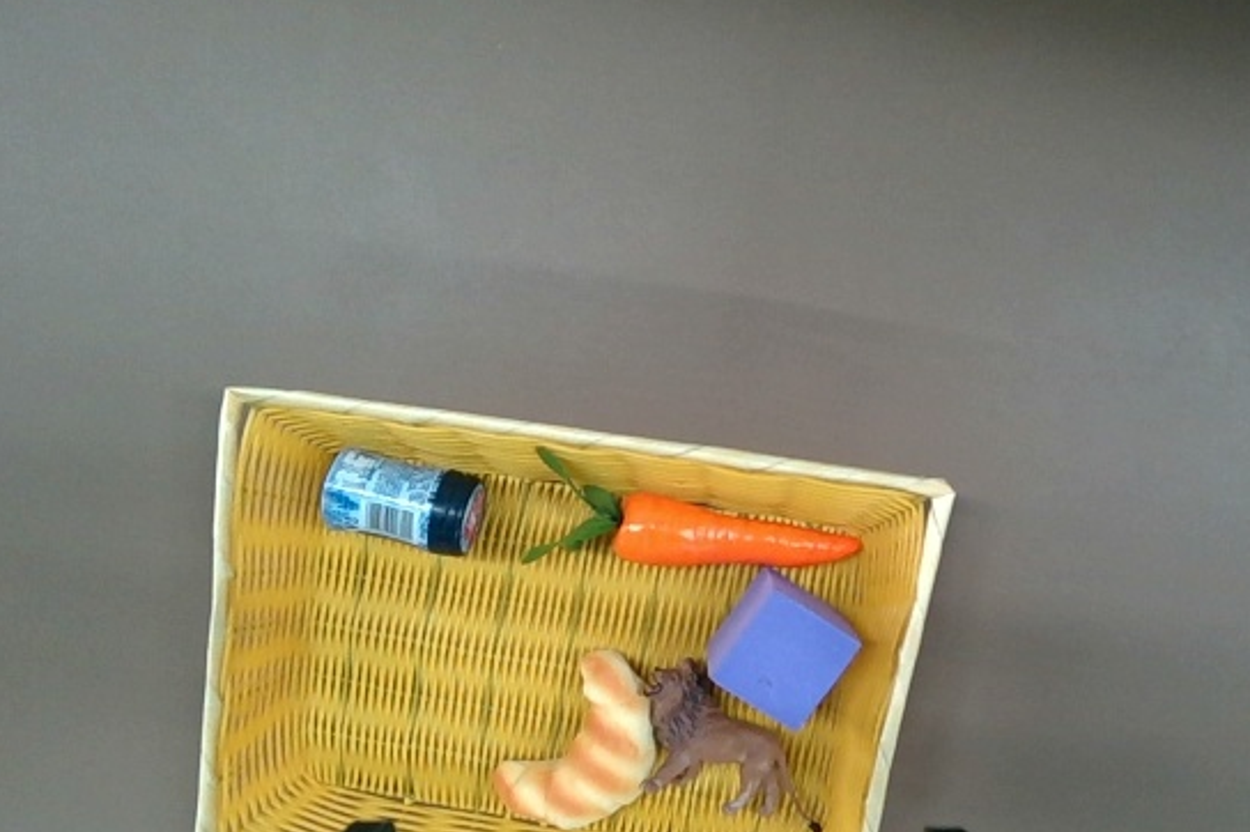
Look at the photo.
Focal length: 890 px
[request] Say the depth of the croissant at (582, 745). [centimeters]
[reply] 52.9
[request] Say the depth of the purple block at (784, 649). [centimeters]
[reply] 48.2
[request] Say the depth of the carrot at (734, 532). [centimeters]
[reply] 50.8
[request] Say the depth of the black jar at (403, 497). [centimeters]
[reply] 48.4
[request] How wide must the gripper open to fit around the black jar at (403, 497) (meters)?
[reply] 0.042
